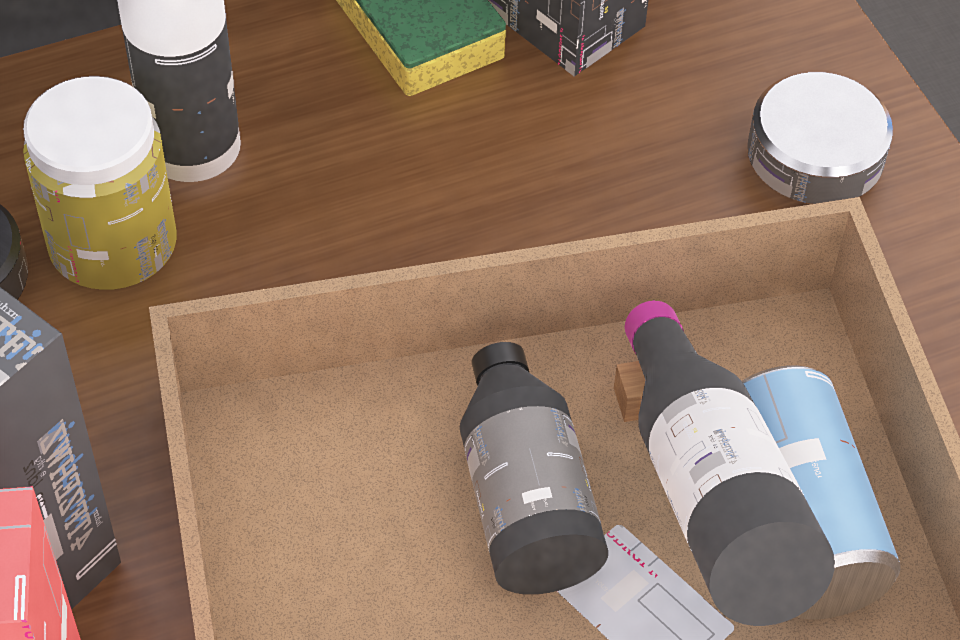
Operator: Compute the norm of the vector from the card seen at (643,597) to the can seen at (819,137). Report lengths in inches. No need to be exact. Digits only.
Robot: 13
Operator: I'm curious how long the jar is. Report lengths in inches. No need to be exact. Digits only.
Robot: 5
Operator: Range to the bottle seen at (726,479) in inches? No need to be exact. Digits only.
Robot: 37
Operator: Estimate the distance between the camera and the jar. Report lengths in inches. No need to be exact. Digits only.
Robot: 43
Operator: With the gripper opened to 3.2 inches, will the bottle seen at (726,479) fit between the fingers? Yes or no?
Robot: Yes
Operator: The card is how far from the camera in inches? No need to be exact. Digits only.
Robot: 41
